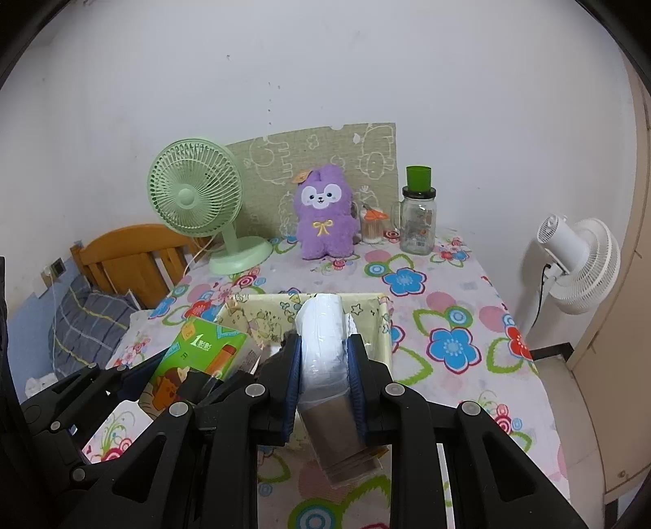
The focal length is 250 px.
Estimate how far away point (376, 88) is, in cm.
45.3
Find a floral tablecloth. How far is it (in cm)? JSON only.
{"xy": [448, 309], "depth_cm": 37.2}
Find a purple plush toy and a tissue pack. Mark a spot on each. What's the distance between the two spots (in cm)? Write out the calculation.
Purple plush toy: pixel (324, 216), depth ≈ 52.9 cm
Tissue pack: pixel (199, 358), depth ≈ 11.9 cm
Offset in the image plane ≈ 19.0 cm
Depth offset = 52.9 − 11.9 = 41.0 cm
Total distance = √(offset in the image plane² + depth offset²) = √(19.0² + 41.0²) = 45.2 cm
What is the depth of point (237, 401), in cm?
7.1
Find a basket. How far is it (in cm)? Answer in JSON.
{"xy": [261, 313], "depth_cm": 31.2}
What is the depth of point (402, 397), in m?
0.073
